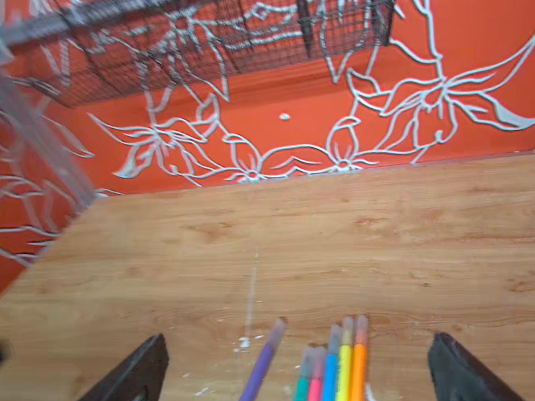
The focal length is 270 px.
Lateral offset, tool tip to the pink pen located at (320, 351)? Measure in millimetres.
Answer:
Right: 30 mm
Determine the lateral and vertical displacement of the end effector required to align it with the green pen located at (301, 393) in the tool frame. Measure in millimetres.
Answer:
Right: 5 mm, down: 247 mm
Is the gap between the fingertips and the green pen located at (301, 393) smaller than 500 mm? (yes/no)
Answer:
Yes
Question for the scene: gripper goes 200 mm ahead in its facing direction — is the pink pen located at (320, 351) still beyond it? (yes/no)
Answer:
No
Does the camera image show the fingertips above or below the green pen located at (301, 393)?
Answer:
Above
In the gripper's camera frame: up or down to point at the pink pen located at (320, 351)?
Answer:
Down
